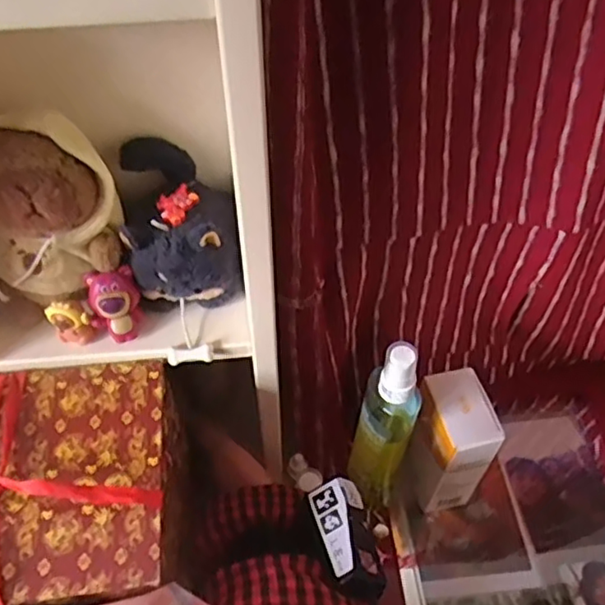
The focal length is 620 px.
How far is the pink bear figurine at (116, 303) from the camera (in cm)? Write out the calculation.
Opposite edges: (121, 265), (121, 343)
Actual span ≈ 4.6 cm
Apparent span = 343 - 265 = 78 px
Depth = focal length × actual span / apparent span = 620 × 4.6 / 78 = 36.6 cm
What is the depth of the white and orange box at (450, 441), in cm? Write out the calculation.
Opposite edges: (458, 369), (457, 507)
Actual span ≈ 11.0 cm
Apparent span = √((458 - 457)² + (507 - 369)²) = 138 px
Depth = focal length × actual span / apparent span = 620 × 11.0 / 138 = 49.4 cm
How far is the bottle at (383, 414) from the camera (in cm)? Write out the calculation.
Opposite edges: (409, 342), (364, 504)
Actual span ≈ 12.2 cm
Apparent span = √((409 - 364)² + (504 - 342)²) = 168 px
Depth = focal length × actual span / apparent span = 620 × 12.2 / 168 = 45.0 cm
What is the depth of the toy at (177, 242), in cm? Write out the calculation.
Opposite edges: (160, 137), (176, 302)
Actual span ≈ 10.1 cm
Apparent span = √((176 - 160)² + (302 - 137)²) = 166 px
Depth = focal length × actual span / apparent span = 620 × 10.1 / 166 = 37.7 cm
